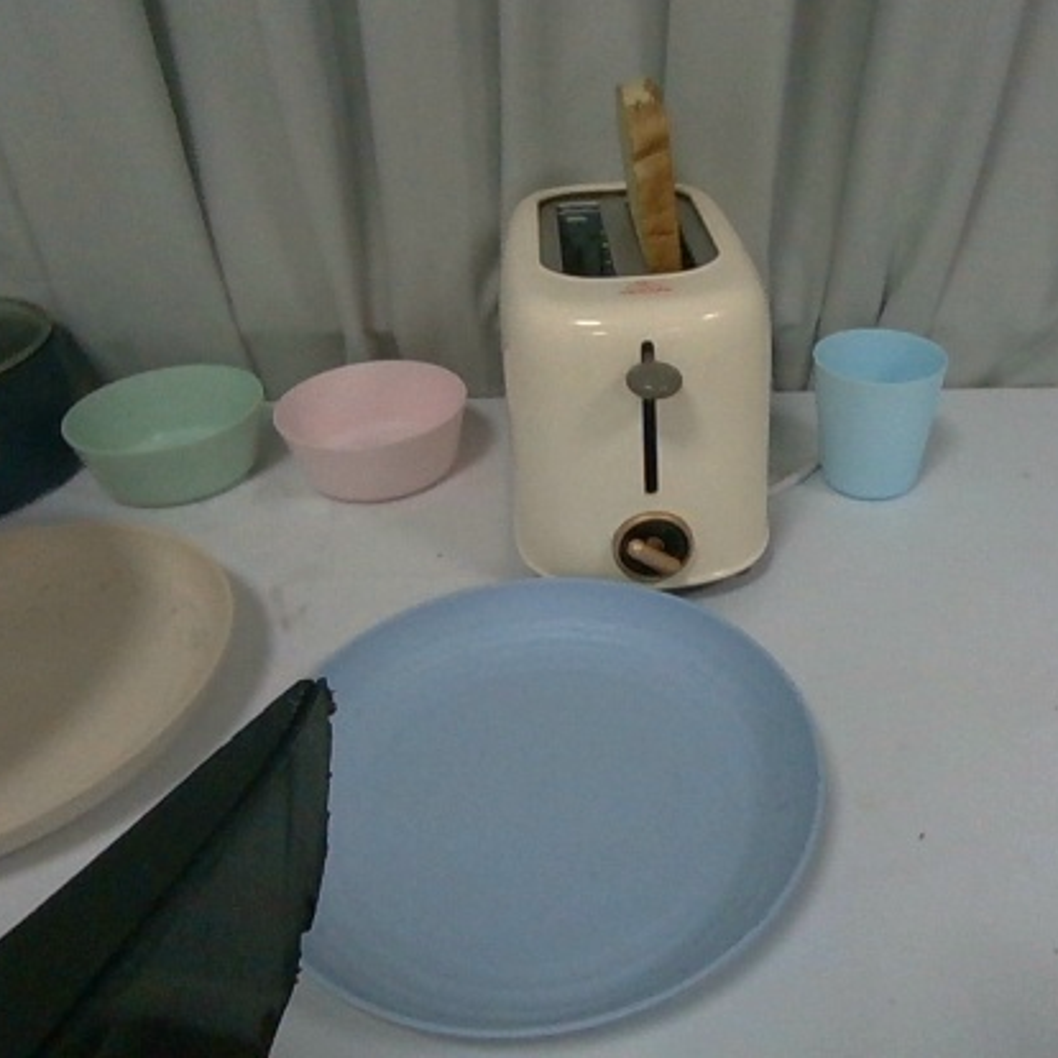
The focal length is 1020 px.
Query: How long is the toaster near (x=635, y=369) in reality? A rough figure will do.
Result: 189 millimeters
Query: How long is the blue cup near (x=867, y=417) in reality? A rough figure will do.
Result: 103 millimeters
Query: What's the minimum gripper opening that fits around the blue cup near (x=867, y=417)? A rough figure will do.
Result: 64 millimeters
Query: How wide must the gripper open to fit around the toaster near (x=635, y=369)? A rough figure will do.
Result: 124 millimeters
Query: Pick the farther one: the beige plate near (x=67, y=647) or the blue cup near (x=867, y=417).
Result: The blue cup
